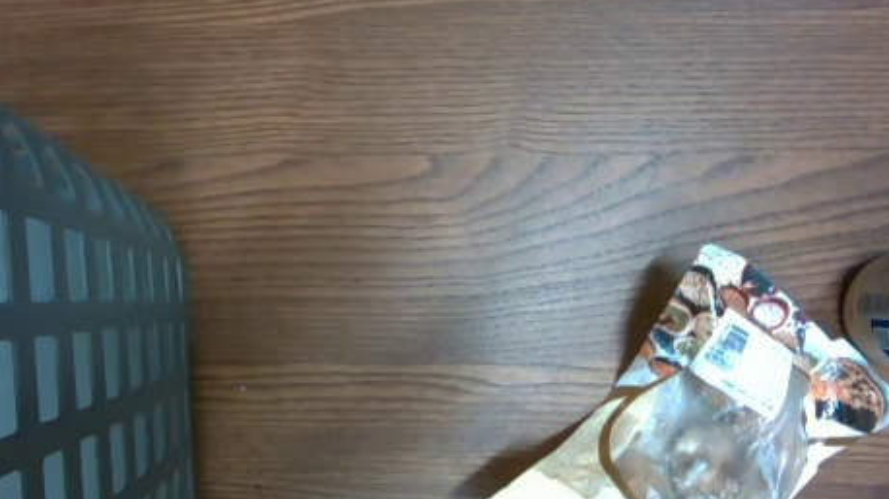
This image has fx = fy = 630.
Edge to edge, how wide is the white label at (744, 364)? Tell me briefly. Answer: Around 1.9 inches across.
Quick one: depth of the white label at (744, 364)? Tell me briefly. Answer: Approximately 12.5 inches.
